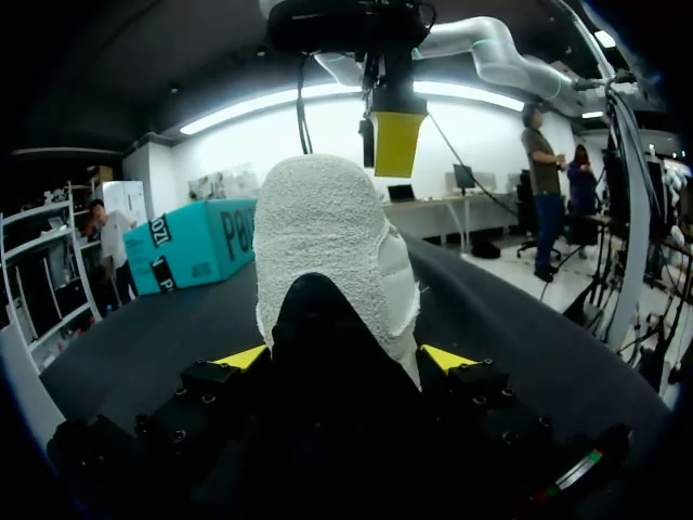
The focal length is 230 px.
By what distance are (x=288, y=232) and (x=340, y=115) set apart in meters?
3.456

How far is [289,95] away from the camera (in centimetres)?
232.9

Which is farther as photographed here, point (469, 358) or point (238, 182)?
point (238, 182)

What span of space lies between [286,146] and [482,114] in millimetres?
3351

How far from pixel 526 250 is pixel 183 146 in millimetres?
5414

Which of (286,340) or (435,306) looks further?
(435,306)

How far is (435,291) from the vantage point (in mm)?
221

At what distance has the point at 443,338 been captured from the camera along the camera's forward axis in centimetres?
14.9

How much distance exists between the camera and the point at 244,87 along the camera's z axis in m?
2.168

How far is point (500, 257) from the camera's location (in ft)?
7.840

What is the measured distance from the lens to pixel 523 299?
0.168 metres

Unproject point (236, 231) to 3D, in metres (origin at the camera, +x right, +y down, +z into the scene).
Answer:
(-0.243, -0.077, 0.466)

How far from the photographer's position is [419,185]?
308.7 cm

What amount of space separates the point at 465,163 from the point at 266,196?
387.9cm

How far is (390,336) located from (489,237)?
3.981 meters

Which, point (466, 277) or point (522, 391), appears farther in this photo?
point (466, 277)

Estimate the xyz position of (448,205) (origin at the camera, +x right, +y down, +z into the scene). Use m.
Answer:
(1.442, -0.846, 2.892)

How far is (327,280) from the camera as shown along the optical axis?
0.088m

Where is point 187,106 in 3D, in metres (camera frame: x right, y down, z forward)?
(-2.295, -2.315, 2.109)

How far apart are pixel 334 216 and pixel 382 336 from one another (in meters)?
0.052

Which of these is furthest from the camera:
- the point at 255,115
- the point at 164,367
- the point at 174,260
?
the point at 255,115

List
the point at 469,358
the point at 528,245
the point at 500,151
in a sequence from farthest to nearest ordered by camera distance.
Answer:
the point at 500,151
the point at 528,245
the point at 469,358

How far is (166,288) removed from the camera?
0.381m
